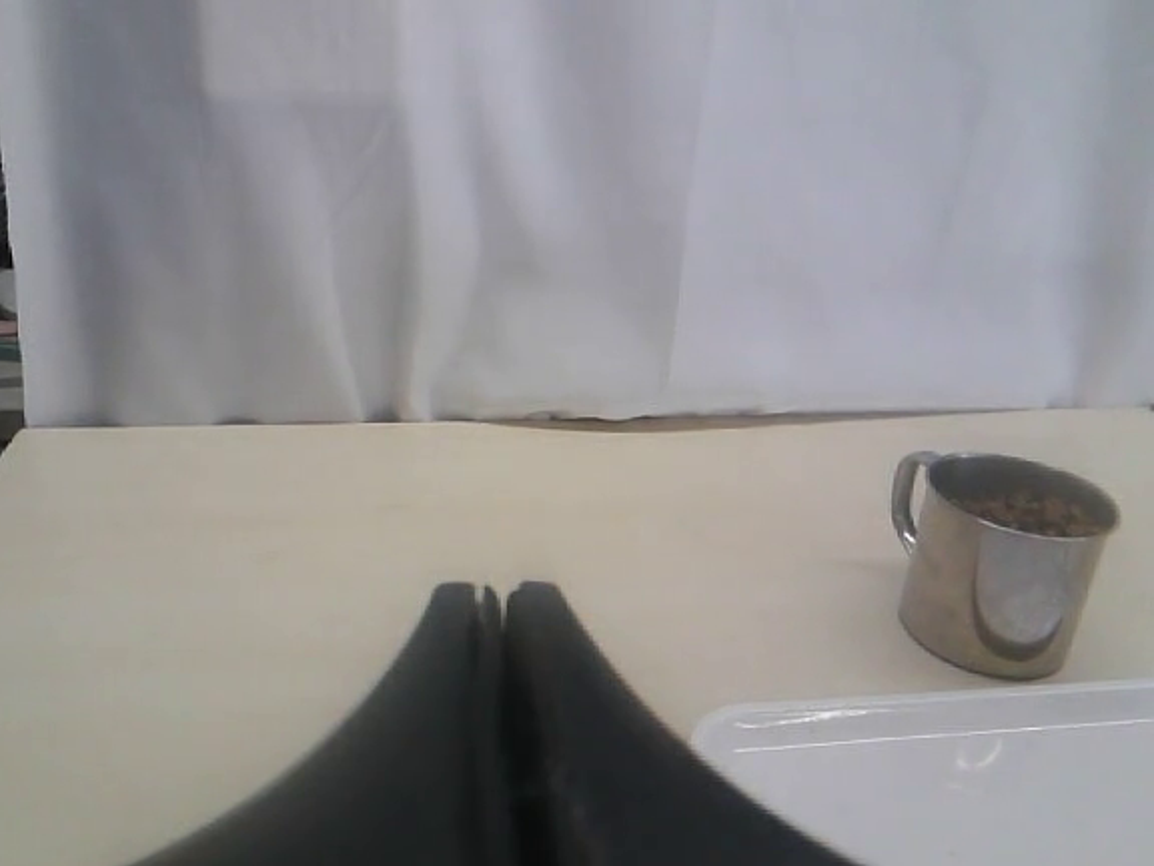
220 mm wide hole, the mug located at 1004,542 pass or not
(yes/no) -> Yes.
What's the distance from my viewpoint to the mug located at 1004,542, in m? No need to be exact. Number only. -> 0.44
